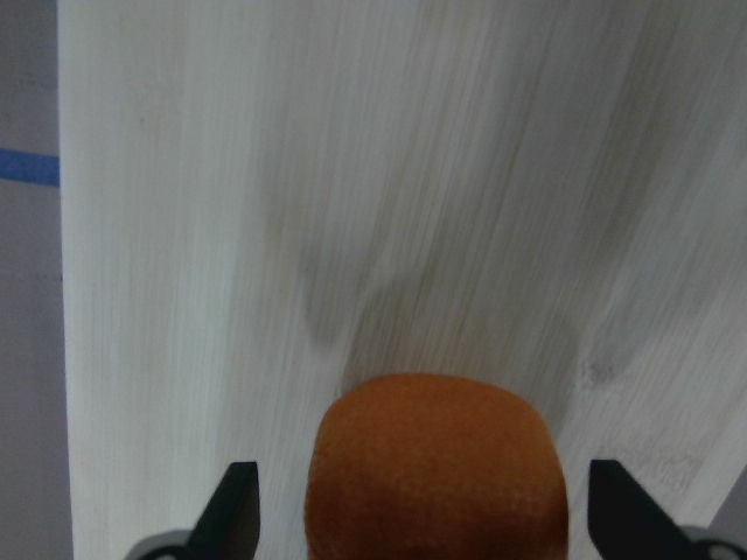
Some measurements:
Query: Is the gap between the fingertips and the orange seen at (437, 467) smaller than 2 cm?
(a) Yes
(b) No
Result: (b) No
